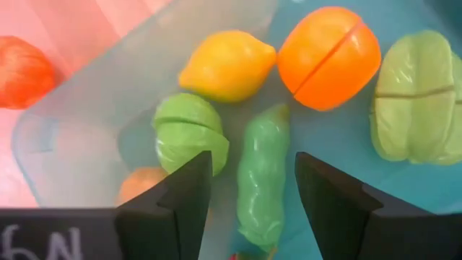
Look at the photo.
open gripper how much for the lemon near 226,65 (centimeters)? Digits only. 4.5
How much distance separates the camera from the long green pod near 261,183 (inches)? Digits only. 5.2
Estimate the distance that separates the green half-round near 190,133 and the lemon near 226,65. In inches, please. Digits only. 1.7
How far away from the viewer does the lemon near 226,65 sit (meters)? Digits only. 0.135
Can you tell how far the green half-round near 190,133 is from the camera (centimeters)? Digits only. 13.1
